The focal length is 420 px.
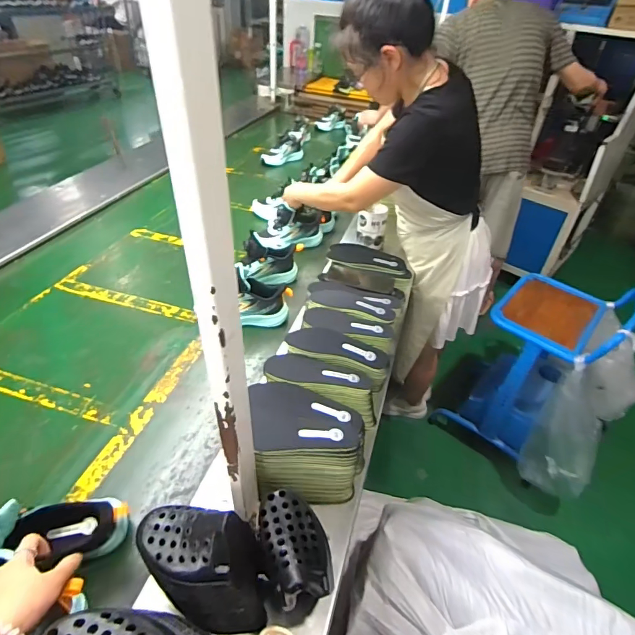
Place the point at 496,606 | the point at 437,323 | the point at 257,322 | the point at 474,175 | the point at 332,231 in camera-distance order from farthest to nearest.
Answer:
the point at 332,231, the point at 437,323, the point at 474,175, the point at 257,322, the point at 496,606

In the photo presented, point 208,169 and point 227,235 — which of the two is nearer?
point 208,169

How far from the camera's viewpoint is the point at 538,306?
130.5 cm

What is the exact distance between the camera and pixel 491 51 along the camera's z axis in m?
1.475

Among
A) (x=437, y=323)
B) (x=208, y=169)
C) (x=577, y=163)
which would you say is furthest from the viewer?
(x=577, y=163)

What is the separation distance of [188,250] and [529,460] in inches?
55.28

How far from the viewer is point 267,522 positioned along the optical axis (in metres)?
0.477

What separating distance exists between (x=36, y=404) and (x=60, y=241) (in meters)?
0.642

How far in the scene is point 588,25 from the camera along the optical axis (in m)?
1.783

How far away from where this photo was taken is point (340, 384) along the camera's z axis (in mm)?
673

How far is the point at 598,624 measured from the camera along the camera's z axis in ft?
2.171

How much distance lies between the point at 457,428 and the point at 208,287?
4.755ft

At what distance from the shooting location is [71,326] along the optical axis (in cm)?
91.4

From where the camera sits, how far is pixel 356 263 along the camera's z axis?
3.470 feet

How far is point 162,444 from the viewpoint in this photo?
71.0cm

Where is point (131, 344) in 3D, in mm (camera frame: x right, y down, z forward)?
(-394, 57, 889)

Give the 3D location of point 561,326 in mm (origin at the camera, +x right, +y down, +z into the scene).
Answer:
(727, 26, 1226)

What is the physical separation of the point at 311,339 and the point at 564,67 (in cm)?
155.5

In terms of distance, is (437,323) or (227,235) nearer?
(227,235)

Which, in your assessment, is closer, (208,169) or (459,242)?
(208,169)

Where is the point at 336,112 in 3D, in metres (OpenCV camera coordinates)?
(0.099, -1.077, 2.202)

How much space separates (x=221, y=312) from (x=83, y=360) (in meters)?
0.640

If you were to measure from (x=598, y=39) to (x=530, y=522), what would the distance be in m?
2.084
